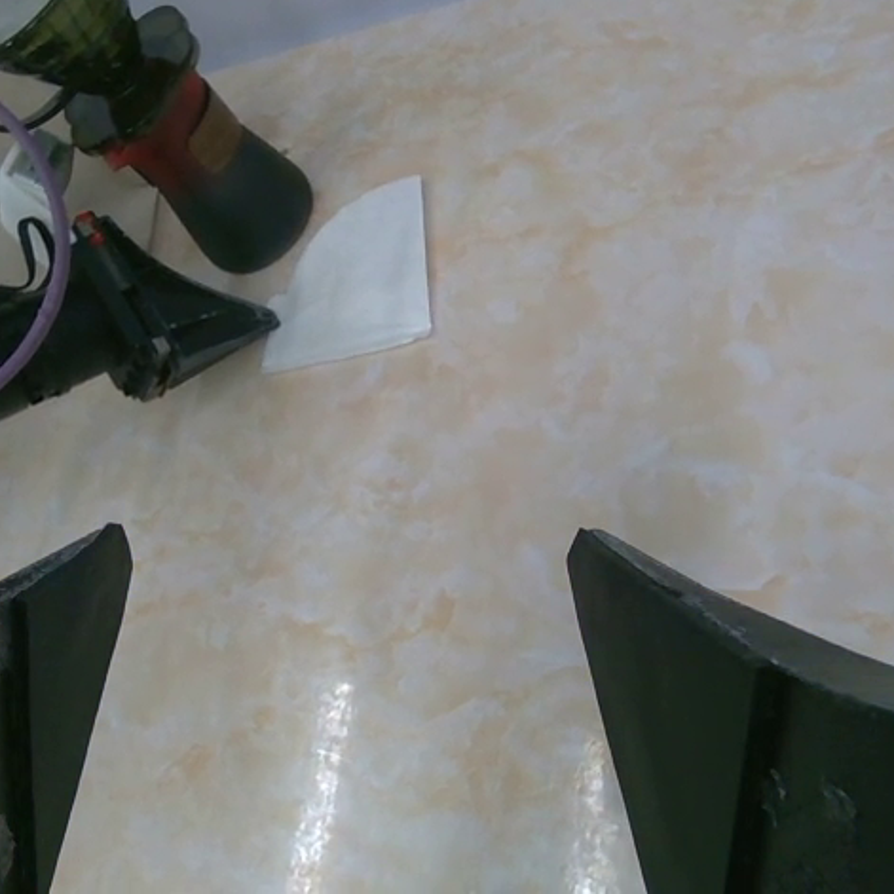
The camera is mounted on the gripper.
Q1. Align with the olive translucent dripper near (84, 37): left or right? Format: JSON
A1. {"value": "left"}

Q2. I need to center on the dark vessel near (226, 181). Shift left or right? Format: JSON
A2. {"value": "left"}

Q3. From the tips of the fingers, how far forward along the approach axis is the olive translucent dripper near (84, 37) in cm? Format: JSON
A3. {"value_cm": 31}

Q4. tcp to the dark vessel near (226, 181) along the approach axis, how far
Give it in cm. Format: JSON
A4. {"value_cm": 34}

